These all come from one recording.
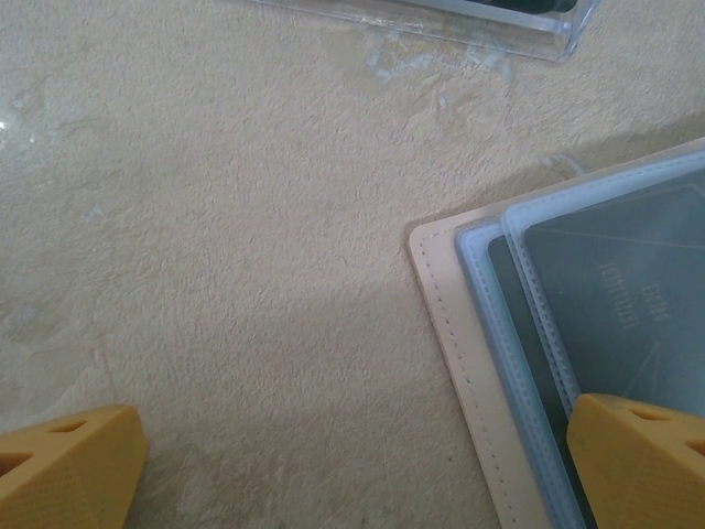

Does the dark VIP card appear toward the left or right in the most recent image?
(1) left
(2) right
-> (2)
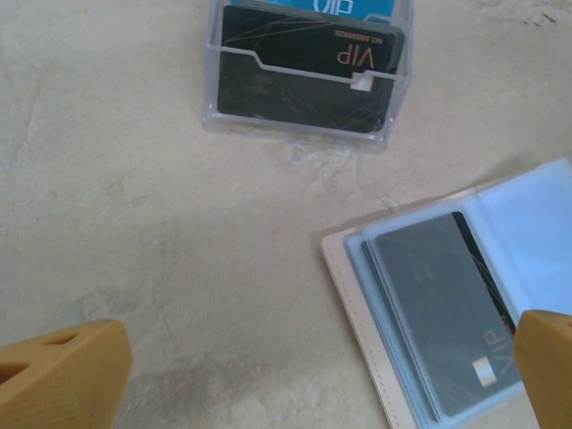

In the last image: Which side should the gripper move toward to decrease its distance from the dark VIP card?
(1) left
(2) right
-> (2)
